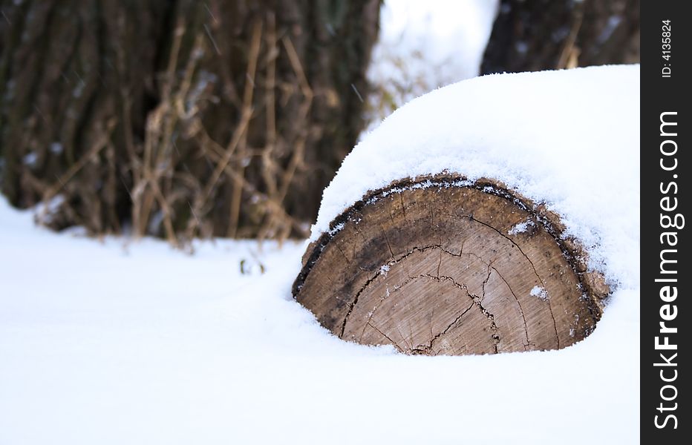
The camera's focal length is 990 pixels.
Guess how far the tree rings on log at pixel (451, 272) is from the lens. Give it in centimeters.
Approximately 111.8 centimeters.
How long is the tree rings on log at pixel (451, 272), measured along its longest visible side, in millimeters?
Around 340 millimeters, longest side.
